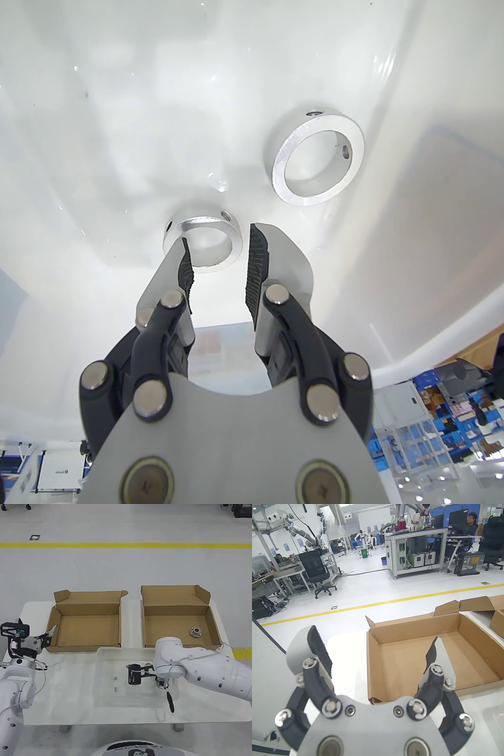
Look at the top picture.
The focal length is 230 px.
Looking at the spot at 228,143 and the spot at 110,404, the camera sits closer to the spot at 110,404.
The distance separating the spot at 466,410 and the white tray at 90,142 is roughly 572.1 centimetres.
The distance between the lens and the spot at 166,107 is 9.7 centimetres.
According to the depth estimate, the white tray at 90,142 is 10.1 centimetres from the camera.
